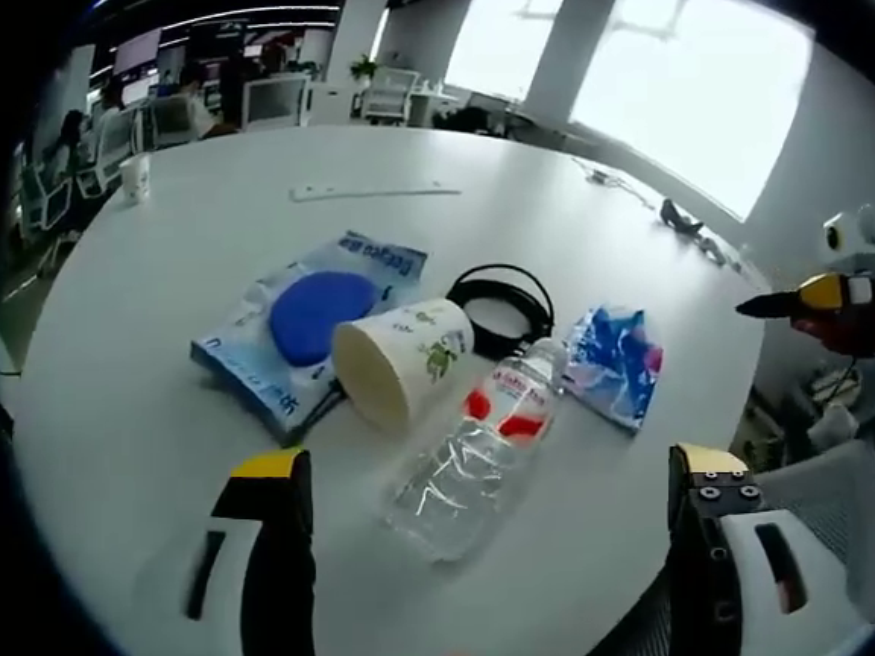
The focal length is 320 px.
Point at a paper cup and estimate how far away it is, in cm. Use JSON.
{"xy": [400, 359], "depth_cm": 16.9}
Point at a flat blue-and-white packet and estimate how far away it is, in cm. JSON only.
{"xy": [246, 356], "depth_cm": 18.9}
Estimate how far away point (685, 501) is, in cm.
6.8
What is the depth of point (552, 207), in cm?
63.8
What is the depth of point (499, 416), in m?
0.17
